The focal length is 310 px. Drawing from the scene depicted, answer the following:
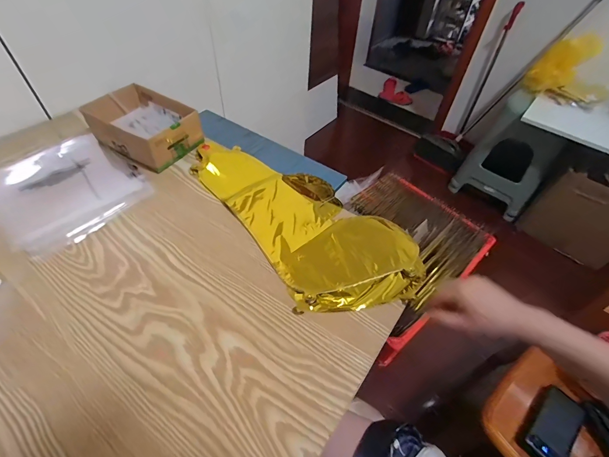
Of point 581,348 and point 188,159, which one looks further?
point 188,159

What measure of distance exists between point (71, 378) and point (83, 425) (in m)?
0.055

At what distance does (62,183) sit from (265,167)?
1.167ft

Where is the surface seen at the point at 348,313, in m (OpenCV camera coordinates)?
(0.058, 0.112, 0.412)

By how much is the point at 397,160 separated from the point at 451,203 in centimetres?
43.7

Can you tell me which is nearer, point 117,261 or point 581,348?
point 581,348

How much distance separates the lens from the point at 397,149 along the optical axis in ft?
6.541

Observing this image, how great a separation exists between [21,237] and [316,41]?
2.066 meters

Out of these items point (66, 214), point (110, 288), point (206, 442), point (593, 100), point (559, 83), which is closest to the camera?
point (206, 442)

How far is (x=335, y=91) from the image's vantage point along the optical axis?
204.8cm

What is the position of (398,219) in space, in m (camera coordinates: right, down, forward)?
(0.268, -0.025, 0.886)

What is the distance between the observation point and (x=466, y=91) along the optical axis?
1.727 metres

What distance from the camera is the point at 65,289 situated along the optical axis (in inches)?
16.60

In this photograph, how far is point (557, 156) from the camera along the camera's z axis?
1.307 meters

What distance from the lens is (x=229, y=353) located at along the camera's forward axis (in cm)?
37.5

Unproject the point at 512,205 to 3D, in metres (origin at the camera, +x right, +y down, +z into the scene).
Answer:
(1.072, -0.117, 1.611)

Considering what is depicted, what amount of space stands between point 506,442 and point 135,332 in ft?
2.391

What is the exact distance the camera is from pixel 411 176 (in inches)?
79.15

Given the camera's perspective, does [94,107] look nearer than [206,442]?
No

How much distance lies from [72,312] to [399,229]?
477 mm

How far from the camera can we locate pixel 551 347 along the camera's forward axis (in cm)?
36.0

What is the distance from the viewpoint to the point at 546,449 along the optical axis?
1.955 feet

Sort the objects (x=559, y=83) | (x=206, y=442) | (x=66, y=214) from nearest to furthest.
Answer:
(x=206, y=442) → (x=66, y=214) → (x=559, y=83)
